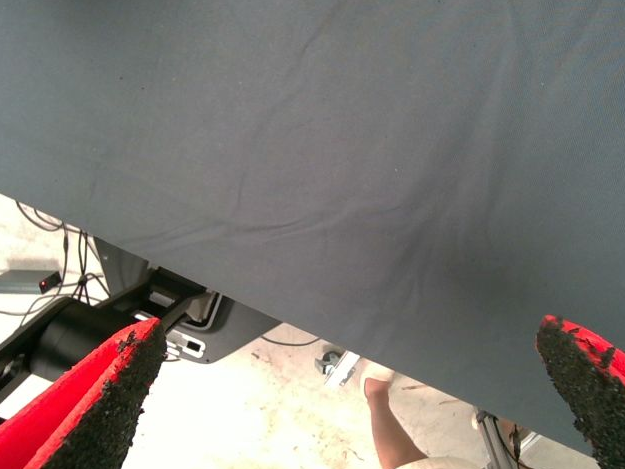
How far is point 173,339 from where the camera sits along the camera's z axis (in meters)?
1.092

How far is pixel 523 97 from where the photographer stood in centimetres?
27.0

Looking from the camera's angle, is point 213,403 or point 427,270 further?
point 213,403

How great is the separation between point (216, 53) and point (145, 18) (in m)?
0.058

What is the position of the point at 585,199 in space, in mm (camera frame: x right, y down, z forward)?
(212, -27, 289)

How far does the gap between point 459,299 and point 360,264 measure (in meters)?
0.092

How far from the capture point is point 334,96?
290mm

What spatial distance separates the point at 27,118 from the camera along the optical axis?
32.2 centimetres

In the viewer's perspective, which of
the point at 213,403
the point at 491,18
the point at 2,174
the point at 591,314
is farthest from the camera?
the point at 213,403

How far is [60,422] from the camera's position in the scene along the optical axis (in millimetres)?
69

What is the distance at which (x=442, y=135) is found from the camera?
0.289 meters

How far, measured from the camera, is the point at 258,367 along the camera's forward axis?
150.1 cm

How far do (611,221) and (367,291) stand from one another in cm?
20.1

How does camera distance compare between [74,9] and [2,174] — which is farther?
[2,174]

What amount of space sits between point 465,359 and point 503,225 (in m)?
0.131

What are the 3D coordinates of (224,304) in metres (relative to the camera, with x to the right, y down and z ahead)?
(-0.238, 0.189, 1.049)

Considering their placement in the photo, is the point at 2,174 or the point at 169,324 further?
the point at 169,324

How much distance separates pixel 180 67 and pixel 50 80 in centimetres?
11.0

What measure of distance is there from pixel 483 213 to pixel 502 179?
30 mm

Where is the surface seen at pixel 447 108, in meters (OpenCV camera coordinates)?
(0.101, -0.094, 0.281)

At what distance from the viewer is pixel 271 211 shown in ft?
1.074

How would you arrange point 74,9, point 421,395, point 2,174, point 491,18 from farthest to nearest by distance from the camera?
point 421,395, point 2,174, point 74,9, point 491,18

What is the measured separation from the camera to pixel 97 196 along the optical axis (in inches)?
13.39
